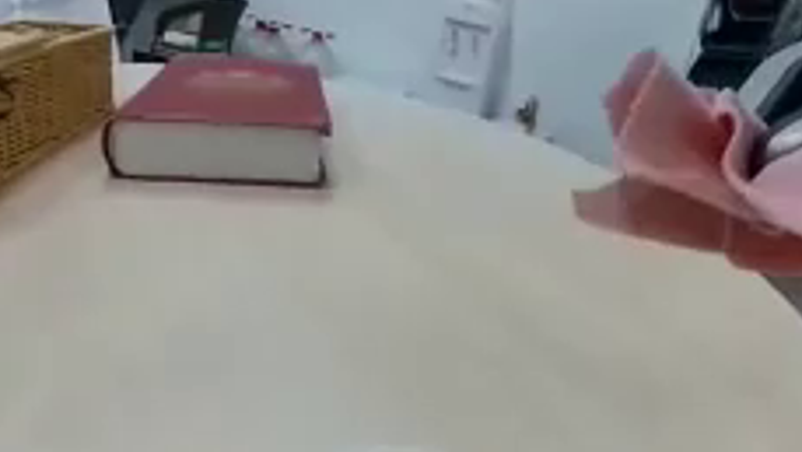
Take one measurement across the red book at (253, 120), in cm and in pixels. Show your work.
Actual size ≈ 16.8 cm
Edges: (114, 116), (331, 123)
Size in pixels = √((331 − 114)² + (123 − 116)²) = 217 px
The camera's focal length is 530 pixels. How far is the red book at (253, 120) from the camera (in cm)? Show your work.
Distance from the camera = focal length × actual size / size in pixels = 530 × 16.8 / 217 = 41.0 cm
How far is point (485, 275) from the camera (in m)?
0.354
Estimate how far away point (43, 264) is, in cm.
26.6
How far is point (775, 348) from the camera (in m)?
0.328
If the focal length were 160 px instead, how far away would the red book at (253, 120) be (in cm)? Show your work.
Distance from the camera = focal length × actual size / size in pixels = 160 × 16.8 / 217 = 12.4 cm
